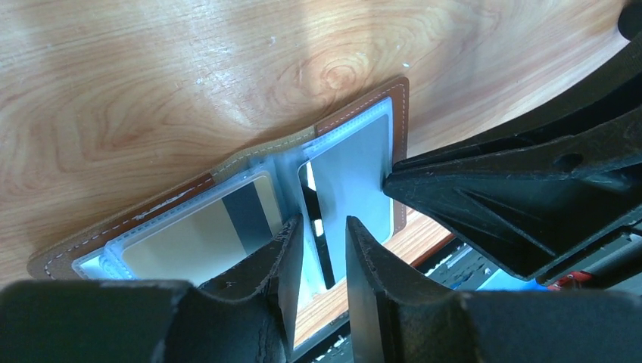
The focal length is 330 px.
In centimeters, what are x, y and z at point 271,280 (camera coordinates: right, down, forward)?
(-1.3, 2.3, 7.9)

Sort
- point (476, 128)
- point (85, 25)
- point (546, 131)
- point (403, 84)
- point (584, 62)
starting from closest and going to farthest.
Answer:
point (85, 25)
point (546, 131)
point (403, 84)
point (476, 128)
point (584, 62)

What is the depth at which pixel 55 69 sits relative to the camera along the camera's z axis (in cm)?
8.1

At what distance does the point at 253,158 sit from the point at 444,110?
4.68 inches

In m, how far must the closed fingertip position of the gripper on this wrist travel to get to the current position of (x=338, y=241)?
0.029

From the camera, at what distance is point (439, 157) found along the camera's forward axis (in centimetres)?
16.1

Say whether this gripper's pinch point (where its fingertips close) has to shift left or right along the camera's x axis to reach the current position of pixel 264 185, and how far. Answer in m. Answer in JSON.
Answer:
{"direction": "left", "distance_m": 0.024}

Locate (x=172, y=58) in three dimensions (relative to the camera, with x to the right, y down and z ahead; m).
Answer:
(-0.045, -0.037, 0.095)

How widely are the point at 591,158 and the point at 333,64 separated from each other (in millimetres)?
96

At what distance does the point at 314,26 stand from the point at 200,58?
0.140 ft

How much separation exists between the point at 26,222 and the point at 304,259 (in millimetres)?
107

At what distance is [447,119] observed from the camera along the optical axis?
195 mm

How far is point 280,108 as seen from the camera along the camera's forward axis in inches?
4.90

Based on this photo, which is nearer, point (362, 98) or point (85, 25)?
point (85, 25)

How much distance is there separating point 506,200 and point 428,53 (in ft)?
0.257

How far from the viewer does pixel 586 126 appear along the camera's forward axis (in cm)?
12.9

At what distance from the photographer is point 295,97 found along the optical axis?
126 millimetres

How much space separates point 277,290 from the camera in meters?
0.071

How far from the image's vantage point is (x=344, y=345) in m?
0.261

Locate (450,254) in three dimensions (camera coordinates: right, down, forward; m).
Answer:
(0.116, 0.065, 0.305)

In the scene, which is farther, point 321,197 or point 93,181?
point 321,197

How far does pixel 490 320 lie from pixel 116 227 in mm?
113

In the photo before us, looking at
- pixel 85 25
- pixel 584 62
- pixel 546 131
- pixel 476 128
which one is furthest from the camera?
pixel 584 62

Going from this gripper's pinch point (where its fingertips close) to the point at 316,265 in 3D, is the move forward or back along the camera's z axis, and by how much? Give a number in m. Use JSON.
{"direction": "forward", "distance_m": 0.023}

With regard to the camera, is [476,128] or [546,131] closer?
[546,131]

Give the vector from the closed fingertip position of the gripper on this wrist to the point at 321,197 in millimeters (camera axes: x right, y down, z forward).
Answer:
(-1, -12, 3)

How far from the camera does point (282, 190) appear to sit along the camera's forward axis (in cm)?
14.0
